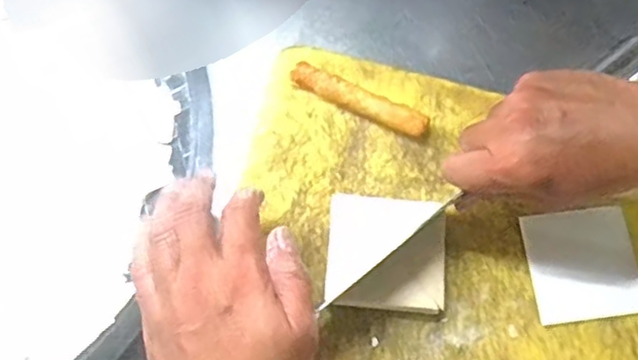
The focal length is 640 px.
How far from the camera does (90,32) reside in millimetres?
503

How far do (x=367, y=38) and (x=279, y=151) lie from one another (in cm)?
13.3

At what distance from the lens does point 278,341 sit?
1.122 feet

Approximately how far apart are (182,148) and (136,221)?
61mm

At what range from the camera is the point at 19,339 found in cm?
42.6

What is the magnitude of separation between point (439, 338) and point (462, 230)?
7.7 centimetres

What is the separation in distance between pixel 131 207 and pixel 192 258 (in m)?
0.111

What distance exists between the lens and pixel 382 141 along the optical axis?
47.2cm

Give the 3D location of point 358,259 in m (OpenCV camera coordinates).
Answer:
(0.026, 0.053, 0.430)

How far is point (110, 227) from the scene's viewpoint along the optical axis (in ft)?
1.480

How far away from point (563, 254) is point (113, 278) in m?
0.324

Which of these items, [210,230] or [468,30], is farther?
[468,30]

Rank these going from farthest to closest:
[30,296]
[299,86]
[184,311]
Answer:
[299,86], [30,296], [184,311]

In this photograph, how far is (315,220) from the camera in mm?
453

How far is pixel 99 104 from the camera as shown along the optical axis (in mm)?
486

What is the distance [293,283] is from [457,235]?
146mm

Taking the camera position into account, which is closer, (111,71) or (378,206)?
(378,206)

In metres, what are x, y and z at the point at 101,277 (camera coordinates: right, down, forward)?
(-0.148, 0.066, 0.437)

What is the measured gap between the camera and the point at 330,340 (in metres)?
0.426

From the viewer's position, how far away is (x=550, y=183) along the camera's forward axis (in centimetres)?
37.8

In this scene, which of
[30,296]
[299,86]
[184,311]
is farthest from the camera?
[299,86]

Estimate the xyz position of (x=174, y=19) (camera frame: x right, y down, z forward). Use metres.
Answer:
(-0.116, -0.128, 0.516)
